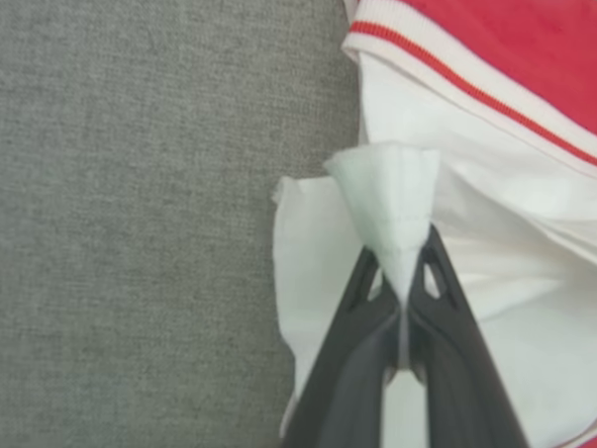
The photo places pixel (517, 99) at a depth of 5.9 inches.
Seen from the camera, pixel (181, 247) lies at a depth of 5.7 inches.
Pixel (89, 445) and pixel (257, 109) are 4.1 inches apart.
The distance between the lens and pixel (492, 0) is 5.9 inches.
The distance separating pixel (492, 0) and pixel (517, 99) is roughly 1.3 inches.
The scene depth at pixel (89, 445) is 5.7 inches.
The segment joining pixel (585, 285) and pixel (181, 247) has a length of 4.9 inches.
